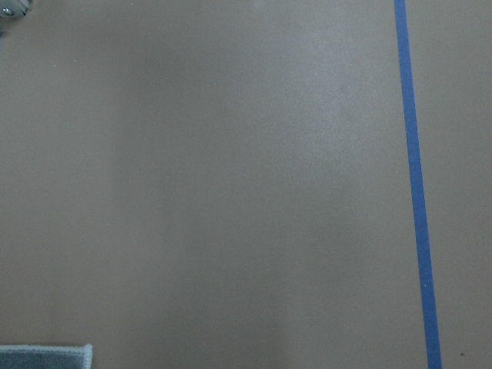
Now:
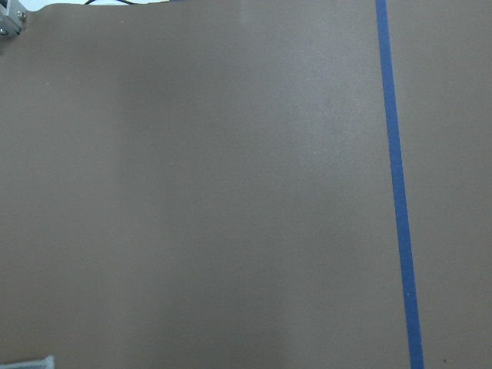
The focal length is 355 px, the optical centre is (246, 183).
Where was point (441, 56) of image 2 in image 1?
[461, 44]
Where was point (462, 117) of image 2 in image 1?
[482, 106]
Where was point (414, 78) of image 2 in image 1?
[433, 66]
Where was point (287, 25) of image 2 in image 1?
[302, 10]
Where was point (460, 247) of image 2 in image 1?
[479, 239]
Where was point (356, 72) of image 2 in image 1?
[373, 59]
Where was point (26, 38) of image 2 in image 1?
[32, 18]
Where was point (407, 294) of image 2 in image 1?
[423, 287]
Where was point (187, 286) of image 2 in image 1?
[195, 275]
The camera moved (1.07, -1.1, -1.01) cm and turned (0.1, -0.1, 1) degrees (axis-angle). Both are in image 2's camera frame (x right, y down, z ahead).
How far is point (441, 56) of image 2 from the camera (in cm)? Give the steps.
In image 1: (461, 44)
Lens distortion: small
Corrected for the turn = (461, 44) rotated by (-0.1, 0.1, -1) degrees = (459, 41)
Shift in x = 459 - 441 = 18 px
Pixels from centre = 459 - 246 = 213 px
Depth = (focal length × move right - pixels from centre × move ahead) / shift = (355 × 1.07 - 213 × (-1.01)) / 18 = (379.85 - (-215.13)) / 18 = 594.98 / 18 = 33.1 cm
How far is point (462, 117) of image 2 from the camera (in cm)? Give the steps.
In image 1: (482, 106)
Lens distortion: small
Corrected for the turn = (482, 106) rotated by (-0.1, 0.1, -1) degrees = (481, 102)
Shift in x = 481 - 462 = 19 px
Pixels from centre = 481 - 246 = 235 px
Depth = (focal length × move right - pixels from centre × move ahead) / shift = (355 × 1.07 - 235 × (-1.01)) / 19 = (379.85 - (-237.35)) / 19 = 617.2 / 19 = 32.5 cm
